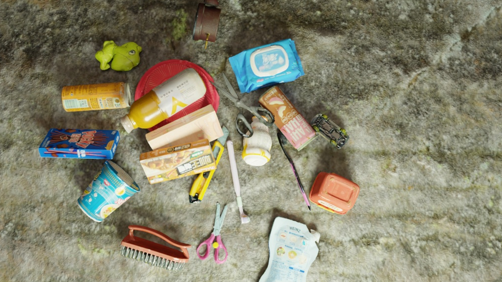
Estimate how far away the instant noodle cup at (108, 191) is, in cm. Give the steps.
Edge pixels: (85, 213), (126, 172)
Real size across the view: about 12.6 cm
Apparent size = sqrt((126 - 85)^2 + (213 - 172)^2) = 58 px
Focal length: about 450 px
Distance = focal length * real size / apparent size = 450 * 12.6 / 58 = 97.8 cm
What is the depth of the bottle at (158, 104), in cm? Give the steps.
Edge pixels: (123, 126), (201, 78)
Real size across the view: about 19.2 cm
Apparent size = sqrt((201 - 123)^2 + (126 - 78)^2) = 92 px
Distance = focal length * real size / apparent size = 450 * 19.2 / 92 = 93.9 cm
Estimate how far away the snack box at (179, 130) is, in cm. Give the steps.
Edge pixels: (151, 149), (218, 118)
Real size across the view: about 16.0 cm
Apparent size = sqrt((218 - 151)^2 + (149 - 118)^2) = 74 px
Distance = focal length * real size / apparent size = 450 * 16.0 / 74 = 97.3 cm
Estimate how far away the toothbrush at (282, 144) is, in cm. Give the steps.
Edge pixels: (277, 129), (310, 210)
Real size across the view: about 19.6 cm
Apparent size = sqrt((310 - 277)^2 + (210 - 129)^2) = 87 px
Distance = focal length * real size / apparent size = 450 * 19.6 / 87 = 101.4 cm
